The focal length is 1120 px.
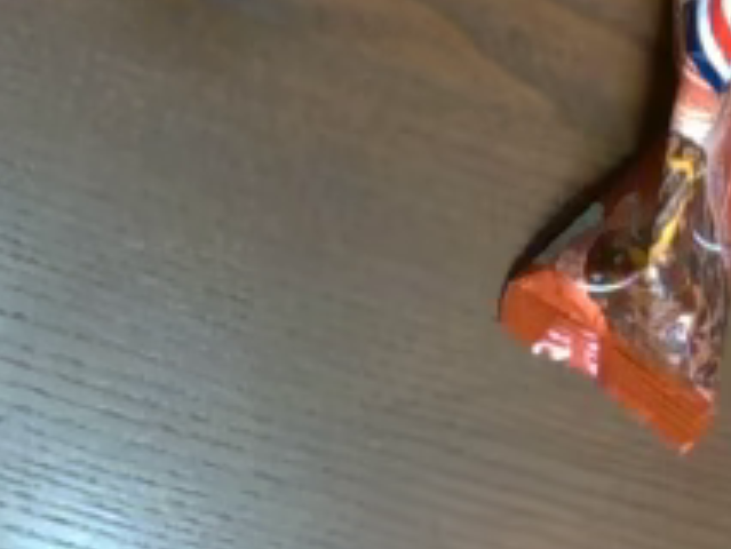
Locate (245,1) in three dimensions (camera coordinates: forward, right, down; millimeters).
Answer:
(232, -25, -57)

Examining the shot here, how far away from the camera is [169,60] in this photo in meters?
0.233

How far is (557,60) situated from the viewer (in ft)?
0.810

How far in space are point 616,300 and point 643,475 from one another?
62 mm

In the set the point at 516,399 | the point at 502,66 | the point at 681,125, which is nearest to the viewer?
the point at 681,125

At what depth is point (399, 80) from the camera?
242 mm

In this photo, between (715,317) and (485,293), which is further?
(485,293)

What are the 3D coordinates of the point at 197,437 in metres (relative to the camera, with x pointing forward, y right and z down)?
(0.256, -0.038, 0.037)

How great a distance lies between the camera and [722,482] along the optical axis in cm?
28.3

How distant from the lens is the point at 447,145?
24.8 centimetres

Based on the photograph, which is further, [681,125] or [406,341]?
[406,341]

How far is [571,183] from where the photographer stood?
0.836ft

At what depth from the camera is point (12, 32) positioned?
0.226 metres

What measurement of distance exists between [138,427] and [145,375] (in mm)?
12

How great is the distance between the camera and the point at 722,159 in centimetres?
22.9

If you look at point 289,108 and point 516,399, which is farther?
point 516,399

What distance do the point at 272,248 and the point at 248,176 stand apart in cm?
1.7

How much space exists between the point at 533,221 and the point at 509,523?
2.96 inches

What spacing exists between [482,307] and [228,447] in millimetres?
66

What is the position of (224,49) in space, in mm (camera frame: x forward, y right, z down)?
(234, -30, -48)

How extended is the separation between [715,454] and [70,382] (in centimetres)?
15.7

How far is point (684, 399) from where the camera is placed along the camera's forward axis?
0.784ft

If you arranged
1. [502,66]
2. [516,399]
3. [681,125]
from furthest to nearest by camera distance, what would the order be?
1. [516,399]
2. [502,66]
3. [681,125]
